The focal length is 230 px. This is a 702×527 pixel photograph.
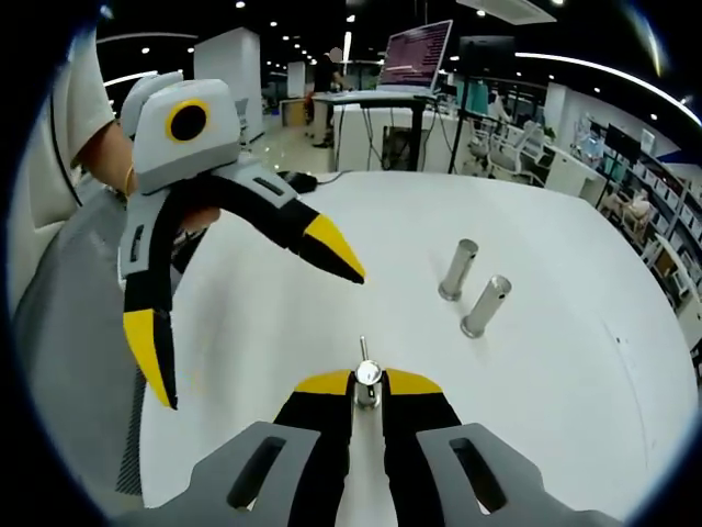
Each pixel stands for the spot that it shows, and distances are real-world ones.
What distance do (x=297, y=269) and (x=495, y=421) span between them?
0.805 ft

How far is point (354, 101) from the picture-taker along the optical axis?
0.396m

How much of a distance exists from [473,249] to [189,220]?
23.4 centimetres

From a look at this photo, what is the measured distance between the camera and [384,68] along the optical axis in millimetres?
576

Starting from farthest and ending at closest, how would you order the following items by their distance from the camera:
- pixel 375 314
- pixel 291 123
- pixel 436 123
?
pixel 291 123, pixel 436 123, pixel 375 314

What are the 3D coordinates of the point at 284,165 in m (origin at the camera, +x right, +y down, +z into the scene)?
(-0.981, -1.308, 2.631)

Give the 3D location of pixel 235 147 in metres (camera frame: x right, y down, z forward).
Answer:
(-0.086, -0.082, 0.125)

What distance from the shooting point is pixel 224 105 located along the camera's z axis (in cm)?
9.3

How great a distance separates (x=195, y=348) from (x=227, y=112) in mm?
200

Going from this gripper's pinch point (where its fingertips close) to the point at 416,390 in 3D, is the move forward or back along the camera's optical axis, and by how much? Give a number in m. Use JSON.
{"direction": "back", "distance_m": 0.040}

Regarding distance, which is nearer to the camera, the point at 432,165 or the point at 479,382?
the point at 479,382

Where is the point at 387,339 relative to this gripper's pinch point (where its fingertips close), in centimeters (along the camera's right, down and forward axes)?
(1.8, 0.0, 6.8)

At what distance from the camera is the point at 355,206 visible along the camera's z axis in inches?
13.94

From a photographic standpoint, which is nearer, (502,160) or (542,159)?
(502,160)

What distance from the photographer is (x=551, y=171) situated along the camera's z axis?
2237 mm

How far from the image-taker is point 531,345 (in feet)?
0.599

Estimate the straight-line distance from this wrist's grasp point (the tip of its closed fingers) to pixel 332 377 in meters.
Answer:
0.032

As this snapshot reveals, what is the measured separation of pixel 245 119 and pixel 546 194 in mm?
4062

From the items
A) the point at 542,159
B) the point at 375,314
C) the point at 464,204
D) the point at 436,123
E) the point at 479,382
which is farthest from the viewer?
the point at 542,159

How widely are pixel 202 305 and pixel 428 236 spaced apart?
292 millimetres

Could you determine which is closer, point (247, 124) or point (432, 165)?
point (432, 165)

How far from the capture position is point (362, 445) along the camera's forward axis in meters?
0.129

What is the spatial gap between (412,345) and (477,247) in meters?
0.103

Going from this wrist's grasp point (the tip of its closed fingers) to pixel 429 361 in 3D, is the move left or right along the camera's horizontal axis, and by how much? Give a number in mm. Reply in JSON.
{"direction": "right", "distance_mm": 52}

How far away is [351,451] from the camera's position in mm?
125

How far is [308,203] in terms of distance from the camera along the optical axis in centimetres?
36.1

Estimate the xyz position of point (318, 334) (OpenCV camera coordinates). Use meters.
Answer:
(-0.038, 0.057, 0.195)
